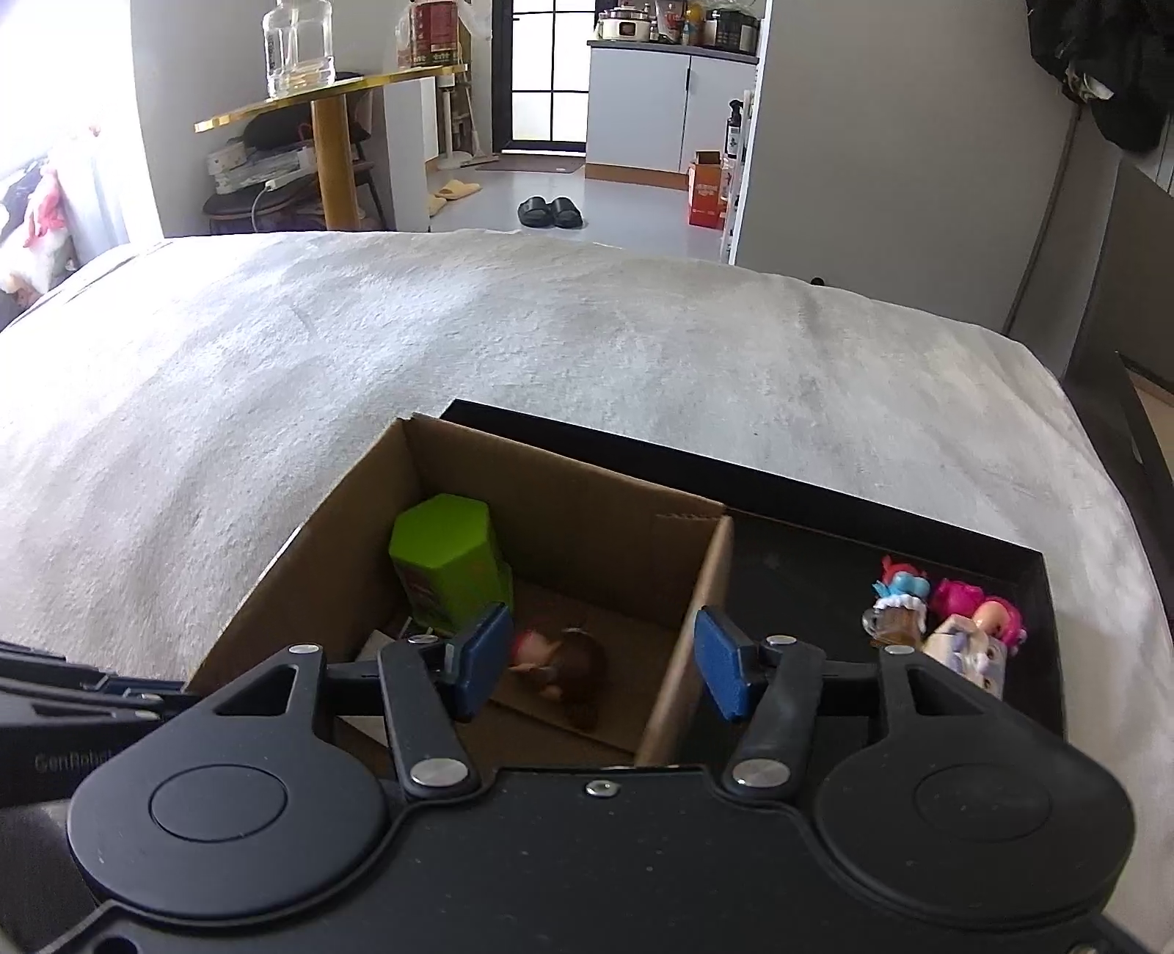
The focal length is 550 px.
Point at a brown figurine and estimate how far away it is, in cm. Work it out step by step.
Location: (569, 667)
Opposite edges: (525, 630), (597, 695)
Apparent size = √((597 - 525)² + (695 - 630)²) = 97 px
True size ≈ 4.2 cm
Depth = focal length · true size / apparent size = 550 · 4.2 / 97 = 23.8 cm
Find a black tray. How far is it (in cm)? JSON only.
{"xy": [808, 548], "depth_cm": 31.4}
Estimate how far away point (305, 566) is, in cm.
19.1
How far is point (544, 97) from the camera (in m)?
2.53
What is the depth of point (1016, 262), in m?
1.17
